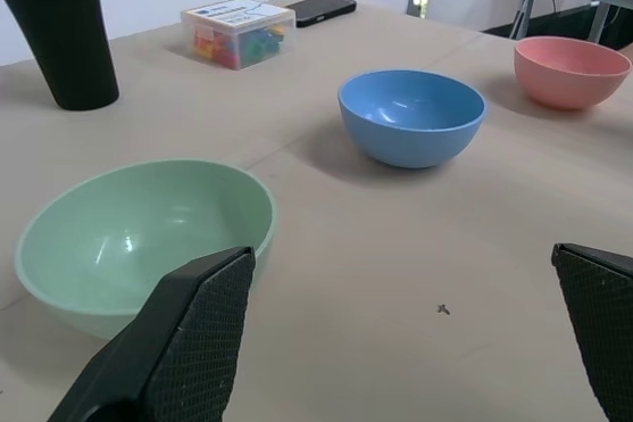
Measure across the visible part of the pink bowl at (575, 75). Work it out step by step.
Physical size ≈ 11.5 cm
Opposite edges: (515, 66), (621, 82)
Apparent size = √((621 − 515)² + (82 − 66)²) = 107 px
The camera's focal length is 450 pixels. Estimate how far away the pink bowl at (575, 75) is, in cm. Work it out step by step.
Depth = focal length × physical size / apparent size = 450 × 11.5 / 107 = 48.4 cm
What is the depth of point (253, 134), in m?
0.443
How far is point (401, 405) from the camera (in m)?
0.229
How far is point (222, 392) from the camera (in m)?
0.081
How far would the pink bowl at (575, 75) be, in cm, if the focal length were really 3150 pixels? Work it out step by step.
Depth = focal length × physical size / apparent size = 3150 × 11.5 / 107 = 338.6 cm
